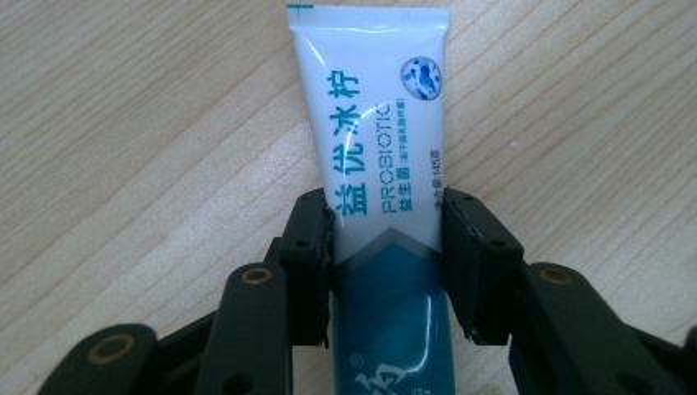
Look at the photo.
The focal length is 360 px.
Question: does pixel (216, 371) exceed 2cm in distance from the camera
Write 1 for yes and 0 for no.
Answer: 1

Question: does the toothpaste tube at pixel (373, 157) exceed 4cm in distance from the camera
Write 1 for yes and 0 for no.
Answer: 1

Question: does pixel (349, 132) exceed 5cm in distance from the camera
Write 1 for yes and 0 for no.
Answer: 1

Question: does pixel (193, 280) exceed 20cm in distance from the camera
Write 1 for yes and 0 for no.
Answer: 0

Question: does pixel (410, 104) exceed 3.4cm in distance from the camera
Write 1 for yes and 0 for no.
Answer: 1

Question: does pixel (416, 140) exceed 20cm in distance from the camera
Write 1 for yes and 0 for no.
Answer: 0

Question: What is the true 3D distance from pixel (540, 117) to pixel (416, 140) (centimeters)? Number only.
Answer: 5.3

